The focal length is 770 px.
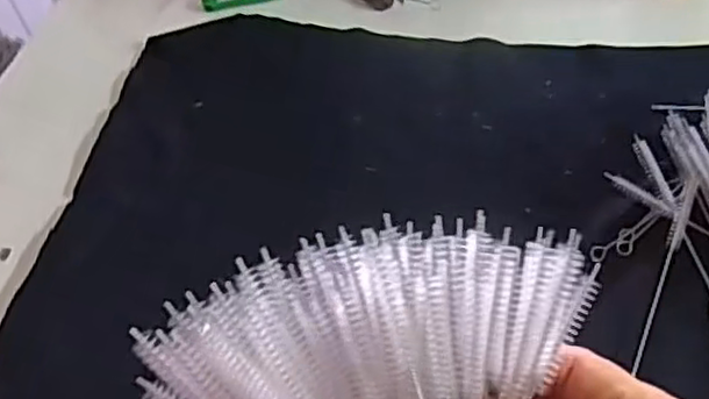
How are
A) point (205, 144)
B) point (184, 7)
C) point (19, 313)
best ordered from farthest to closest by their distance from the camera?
1. point (184, 7)
2. point (205, 144)
3. point (19, 313)

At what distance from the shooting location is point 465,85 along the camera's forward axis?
2.039 ft

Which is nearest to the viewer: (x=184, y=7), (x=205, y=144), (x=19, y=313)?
(x=19, y=313)

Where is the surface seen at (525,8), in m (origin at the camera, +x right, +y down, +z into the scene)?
(0.150, -0.167, 0.664)

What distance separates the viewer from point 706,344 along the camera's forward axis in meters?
0.468

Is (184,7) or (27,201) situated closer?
(27,201)

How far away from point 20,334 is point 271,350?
0.317 metres

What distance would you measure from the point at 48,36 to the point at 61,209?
189 mm

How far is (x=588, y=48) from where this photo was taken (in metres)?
0.628

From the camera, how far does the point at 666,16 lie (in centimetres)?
63.2

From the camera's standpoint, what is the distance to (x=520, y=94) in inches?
23.94

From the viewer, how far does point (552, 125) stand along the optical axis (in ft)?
1.923

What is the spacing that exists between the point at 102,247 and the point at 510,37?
366mm

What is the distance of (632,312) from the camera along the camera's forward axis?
492 millimetres

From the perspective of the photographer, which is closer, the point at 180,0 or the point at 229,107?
the point at 229,107

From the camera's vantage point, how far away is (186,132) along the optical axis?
627mm

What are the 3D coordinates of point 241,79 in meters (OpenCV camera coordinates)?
(-0.095, -0.101, 0.651)

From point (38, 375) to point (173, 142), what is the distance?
0.199m

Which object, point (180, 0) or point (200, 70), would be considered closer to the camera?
point (200, 70)

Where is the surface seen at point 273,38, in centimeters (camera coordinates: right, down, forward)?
(-7.1, -14.1, 67.7)

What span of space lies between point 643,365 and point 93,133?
44.9cm

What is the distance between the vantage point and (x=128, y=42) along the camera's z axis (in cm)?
68.4

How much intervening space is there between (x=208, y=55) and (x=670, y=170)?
387 millimetres
